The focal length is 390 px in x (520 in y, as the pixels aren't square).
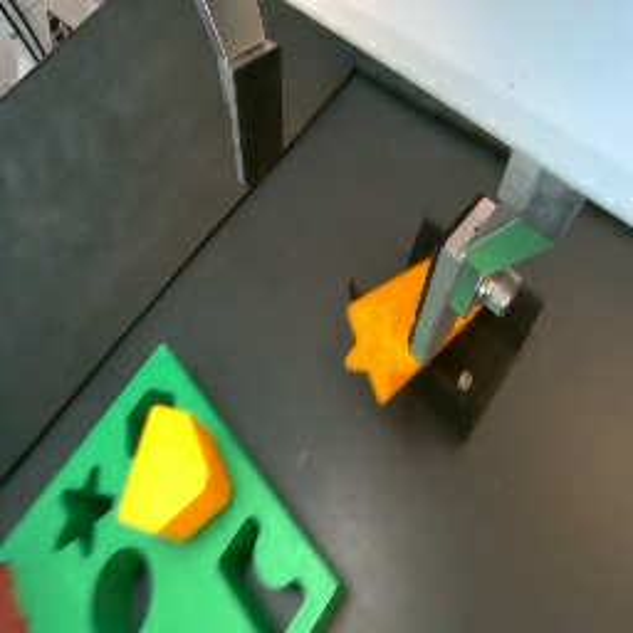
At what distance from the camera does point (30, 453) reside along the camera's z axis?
0.420 m

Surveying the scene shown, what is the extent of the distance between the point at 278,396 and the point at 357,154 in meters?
0.245

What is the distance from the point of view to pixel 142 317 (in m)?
0.453

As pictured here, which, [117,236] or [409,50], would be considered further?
[117,236]

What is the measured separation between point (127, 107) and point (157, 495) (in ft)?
1.067

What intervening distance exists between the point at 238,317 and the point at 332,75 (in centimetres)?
27.6

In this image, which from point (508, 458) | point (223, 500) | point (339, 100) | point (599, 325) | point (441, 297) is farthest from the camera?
point (339, 100)

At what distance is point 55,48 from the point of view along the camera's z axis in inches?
15.70

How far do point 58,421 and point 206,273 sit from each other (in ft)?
0.672

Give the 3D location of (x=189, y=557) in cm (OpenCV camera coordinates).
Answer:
(-9.1, 13.6, 29.2)

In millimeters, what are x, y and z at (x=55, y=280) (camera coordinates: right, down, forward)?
(-273, -31, 413)

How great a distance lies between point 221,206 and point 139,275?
113 millimetres

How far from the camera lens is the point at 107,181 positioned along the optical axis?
423mm

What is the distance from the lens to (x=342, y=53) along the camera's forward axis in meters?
0.509

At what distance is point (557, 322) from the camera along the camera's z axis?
345 mm

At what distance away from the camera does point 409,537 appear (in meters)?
0.309

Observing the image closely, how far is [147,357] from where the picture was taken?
43.2cm

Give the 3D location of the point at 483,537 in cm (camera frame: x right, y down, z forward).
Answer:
(13.5, 12.7, 29.8)

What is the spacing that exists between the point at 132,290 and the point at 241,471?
0.757ft

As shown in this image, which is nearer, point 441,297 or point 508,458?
point 441,297

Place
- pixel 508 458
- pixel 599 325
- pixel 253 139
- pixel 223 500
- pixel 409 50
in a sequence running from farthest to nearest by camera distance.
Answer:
pixel 599 325, pixel 508 458, pixel 223 500, pixel 253 139, pixel 409 50

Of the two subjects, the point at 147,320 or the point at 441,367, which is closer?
the point at 441,367

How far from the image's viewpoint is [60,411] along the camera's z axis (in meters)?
0.428
